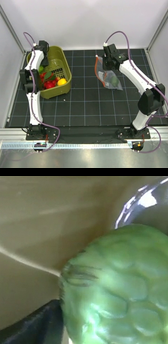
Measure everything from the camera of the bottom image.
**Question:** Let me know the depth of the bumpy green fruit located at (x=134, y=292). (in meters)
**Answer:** about 0.118 m

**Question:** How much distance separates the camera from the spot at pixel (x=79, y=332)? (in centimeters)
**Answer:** about 12.5 cm

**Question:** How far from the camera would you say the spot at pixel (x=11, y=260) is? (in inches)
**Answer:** about 5.1 in

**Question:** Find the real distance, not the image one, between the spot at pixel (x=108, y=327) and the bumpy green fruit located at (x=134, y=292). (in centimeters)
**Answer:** about 1.8 cm

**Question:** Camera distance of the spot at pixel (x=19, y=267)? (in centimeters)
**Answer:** about 13.4 cm

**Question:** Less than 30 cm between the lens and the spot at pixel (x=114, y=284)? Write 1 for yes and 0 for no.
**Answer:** 1

